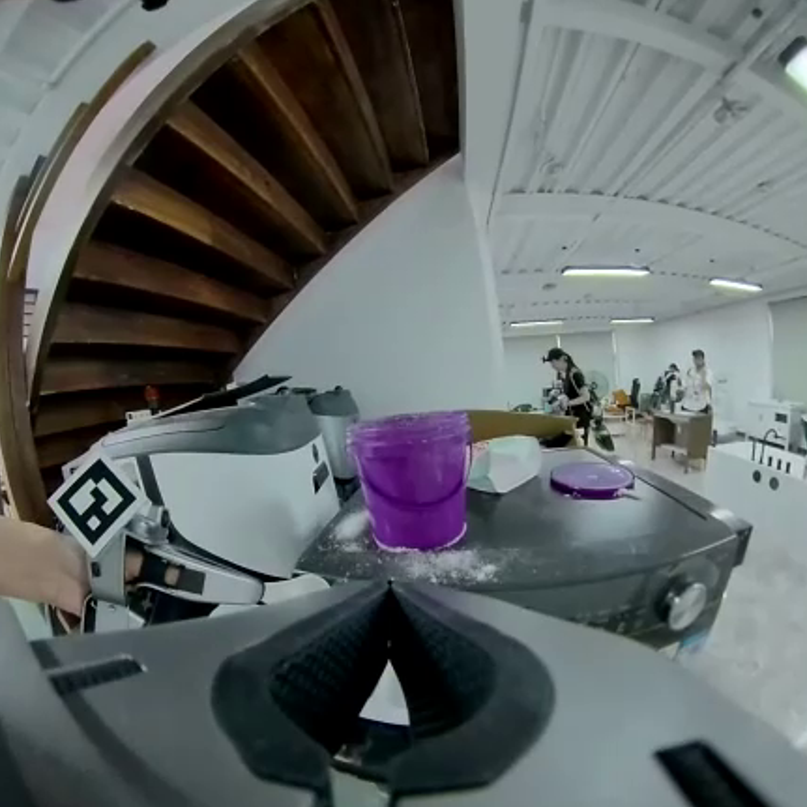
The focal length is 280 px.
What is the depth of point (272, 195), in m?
0.926
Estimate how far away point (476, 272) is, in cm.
150.4
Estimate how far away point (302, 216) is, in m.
1.185
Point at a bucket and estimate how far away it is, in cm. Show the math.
Location: (412, 478)
Endpoints: (360, 481), (467, 481)
Apparent size = 467 - 360 = 107 px
Physical size: about 13.6 cm
Depth = focal length * physical size / apparent size = 280 * 13.6 / 107 = 35.6 cm
